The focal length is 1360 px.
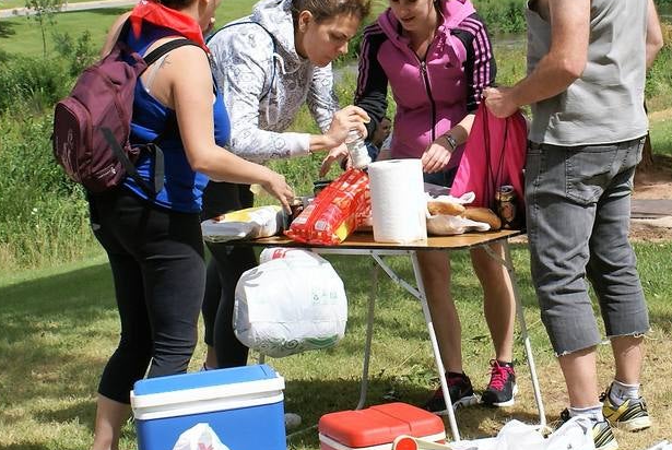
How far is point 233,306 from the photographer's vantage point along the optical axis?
5143 millimetres

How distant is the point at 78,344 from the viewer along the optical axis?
7268 mm

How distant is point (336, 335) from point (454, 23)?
4.11ft

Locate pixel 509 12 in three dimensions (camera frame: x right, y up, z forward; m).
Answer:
(6.20, 7.58, 47.89)

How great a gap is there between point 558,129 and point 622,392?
1107 millimetres

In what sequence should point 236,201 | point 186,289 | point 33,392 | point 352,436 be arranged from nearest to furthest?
point 352,436
point 186,289
point 236,201
point 33,392

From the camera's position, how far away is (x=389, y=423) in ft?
12.7

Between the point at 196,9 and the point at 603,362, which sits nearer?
the point at 196,9

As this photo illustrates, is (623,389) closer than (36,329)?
Yes

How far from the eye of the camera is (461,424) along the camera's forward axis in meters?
5.22

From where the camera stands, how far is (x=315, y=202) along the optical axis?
475 centimetres

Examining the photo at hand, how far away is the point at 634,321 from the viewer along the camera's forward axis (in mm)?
4766

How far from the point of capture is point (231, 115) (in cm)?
494

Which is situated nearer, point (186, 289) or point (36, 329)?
point (186, 289)

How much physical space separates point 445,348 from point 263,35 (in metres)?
1.41

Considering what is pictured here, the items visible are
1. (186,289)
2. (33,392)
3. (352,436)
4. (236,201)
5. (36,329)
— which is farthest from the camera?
(36,329)

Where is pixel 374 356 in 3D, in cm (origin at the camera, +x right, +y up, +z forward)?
(18, -61, 640)

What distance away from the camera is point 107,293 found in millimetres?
8973

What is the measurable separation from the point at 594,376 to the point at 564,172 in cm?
76

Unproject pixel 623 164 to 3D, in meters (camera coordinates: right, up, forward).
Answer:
(0.96, 0.20, 4.51)

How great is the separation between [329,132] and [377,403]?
127 cm

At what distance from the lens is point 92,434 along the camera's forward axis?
18.2ft

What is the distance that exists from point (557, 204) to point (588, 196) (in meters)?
0.11
